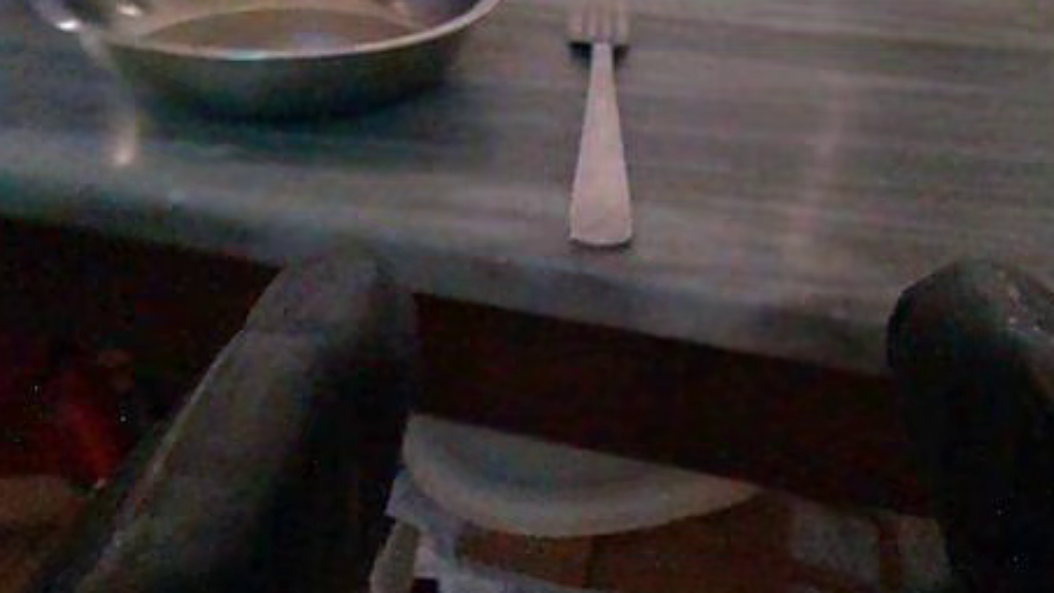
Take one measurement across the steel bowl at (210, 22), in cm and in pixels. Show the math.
Actual span ≈ 12.4 cm
Edge pixels: (52, 22), (475, 22)
Apparent span = 475 - 52 = 423 px
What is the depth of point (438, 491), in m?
0.72
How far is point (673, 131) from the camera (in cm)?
30.5
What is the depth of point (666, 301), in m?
0.23
